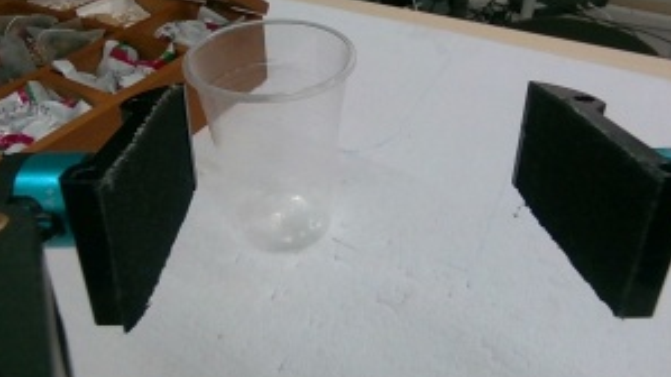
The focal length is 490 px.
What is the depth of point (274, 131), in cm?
18.5
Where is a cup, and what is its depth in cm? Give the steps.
Position in the image: (268, 68)
Endpoints: (269, 21), (269, 250)
Apparent size = 250 - 21 = 229 px
True size ≈ 10.8 cm
Distance = focal length × true size / apparent size = 490 × 10.8 / 229 = 23.1 cm
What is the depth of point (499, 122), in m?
0.32
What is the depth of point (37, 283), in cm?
5.7
